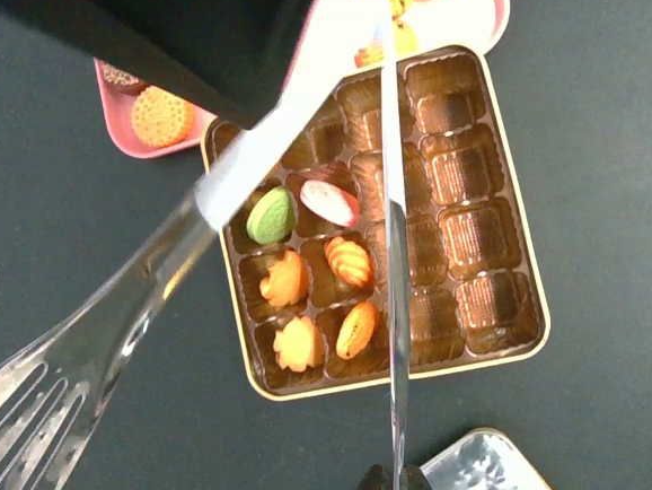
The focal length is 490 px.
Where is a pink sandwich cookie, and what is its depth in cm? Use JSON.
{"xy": [333, 204], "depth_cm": 29.9}
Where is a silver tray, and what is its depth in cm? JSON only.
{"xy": [482, 464], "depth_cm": 31.7}
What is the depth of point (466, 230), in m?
0.314
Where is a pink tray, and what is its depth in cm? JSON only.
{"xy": [459, 16], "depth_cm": 32.3}
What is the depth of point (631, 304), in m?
0.304
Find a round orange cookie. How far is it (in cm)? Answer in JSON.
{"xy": [164, 114], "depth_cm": 35.7}
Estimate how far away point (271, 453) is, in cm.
35.2
